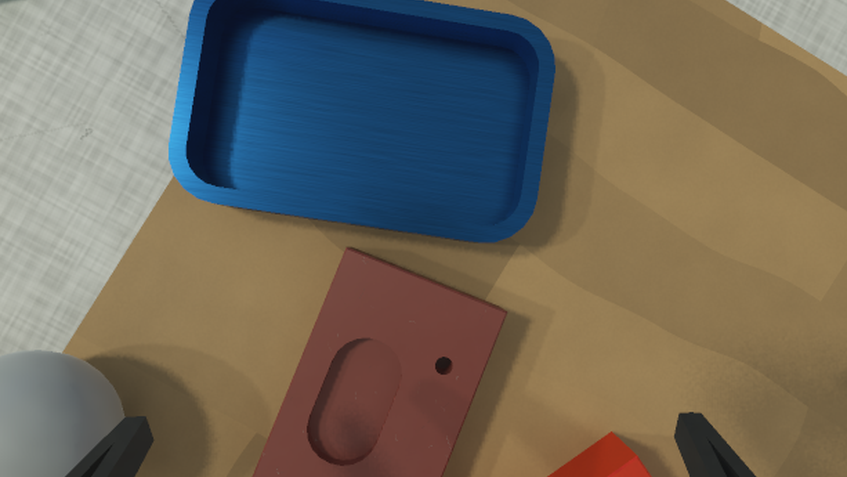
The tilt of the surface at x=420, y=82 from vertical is 90°.
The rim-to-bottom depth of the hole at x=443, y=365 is 0.8 cm.
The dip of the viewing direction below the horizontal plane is 89°.
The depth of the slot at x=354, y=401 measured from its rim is 0.4 cm.
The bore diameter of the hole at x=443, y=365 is 0.5 cm.
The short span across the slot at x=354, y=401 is 1.9 cm.
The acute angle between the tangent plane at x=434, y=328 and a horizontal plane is 0°.
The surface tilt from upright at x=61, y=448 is 40°.
